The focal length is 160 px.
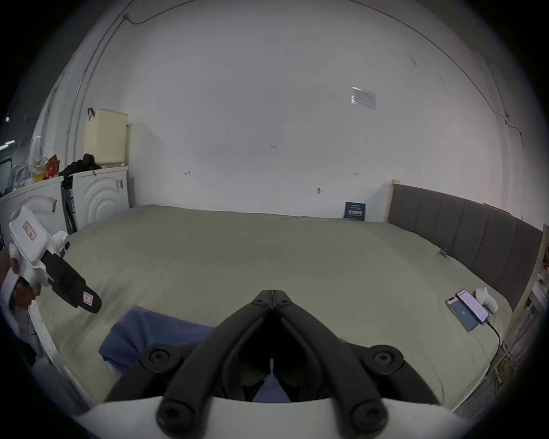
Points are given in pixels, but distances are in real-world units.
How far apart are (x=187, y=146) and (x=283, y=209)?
86.6cm

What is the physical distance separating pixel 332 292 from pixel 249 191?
0.895 metres

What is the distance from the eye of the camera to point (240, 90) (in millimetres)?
902

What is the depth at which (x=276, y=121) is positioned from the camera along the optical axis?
0.976 metres

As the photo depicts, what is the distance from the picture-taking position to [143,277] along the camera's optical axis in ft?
1.074

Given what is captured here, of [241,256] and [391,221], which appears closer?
[241,256]

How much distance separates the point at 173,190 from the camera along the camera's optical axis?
43.85 inches

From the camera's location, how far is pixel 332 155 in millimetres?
1034

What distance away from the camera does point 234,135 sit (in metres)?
1.003

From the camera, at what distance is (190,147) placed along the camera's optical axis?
1.024m

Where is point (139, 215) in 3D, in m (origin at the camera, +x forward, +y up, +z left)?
(0.838, 0.029, 0.894)

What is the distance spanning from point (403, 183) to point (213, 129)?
1554 mm

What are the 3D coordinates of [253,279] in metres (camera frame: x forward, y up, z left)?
(0.402, -0.156, 0.054)

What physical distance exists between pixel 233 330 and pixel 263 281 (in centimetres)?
35.5

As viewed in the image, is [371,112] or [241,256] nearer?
[241,256]

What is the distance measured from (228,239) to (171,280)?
1.002 ft

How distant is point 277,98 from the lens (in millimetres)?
924

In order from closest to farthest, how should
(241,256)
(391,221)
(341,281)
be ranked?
(341,281)
(241,256)
(391,221)

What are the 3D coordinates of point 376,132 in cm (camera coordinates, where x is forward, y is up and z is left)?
(96.5, 67.0, -77.3)

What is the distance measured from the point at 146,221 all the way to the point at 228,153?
693mm

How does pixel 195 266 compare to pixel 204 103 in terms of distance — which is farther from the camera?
pixel 204 103

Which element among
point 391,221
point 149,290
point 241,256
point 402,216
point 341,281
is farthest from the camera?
point 391,221
